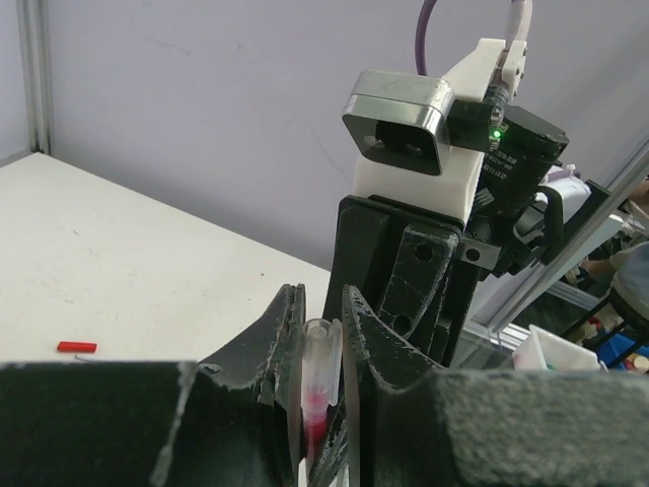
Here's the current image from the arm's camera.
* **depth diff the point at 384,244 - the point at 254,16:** -42.3 cm.
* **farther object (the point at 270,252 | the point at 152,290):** The point at 270,252.
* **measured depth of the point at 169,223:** 74.9 cm.
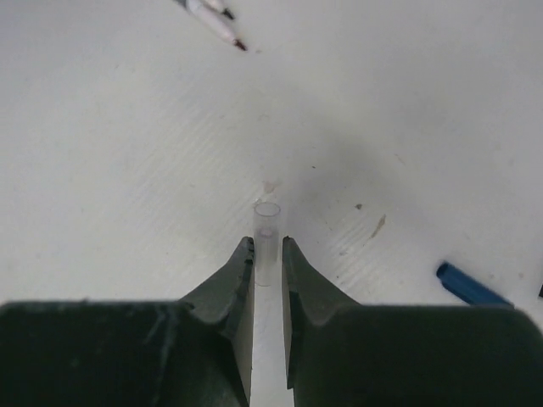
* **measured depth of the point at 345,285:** 19.6 cm.
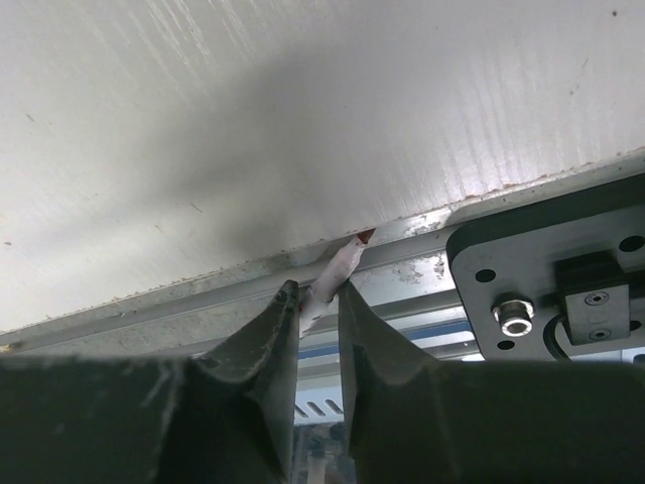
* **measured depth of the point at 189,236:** 13.4 cm.
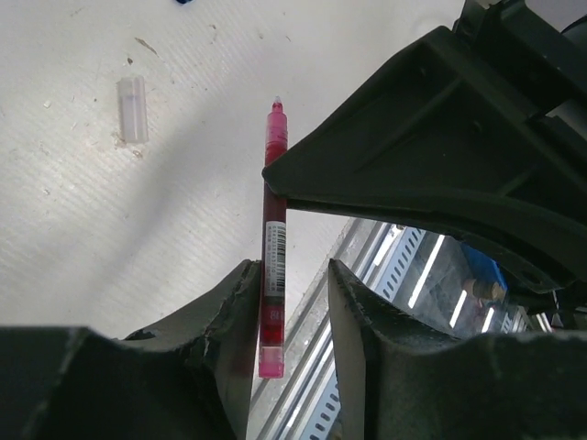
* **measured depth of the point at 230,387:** 8.1 cm.
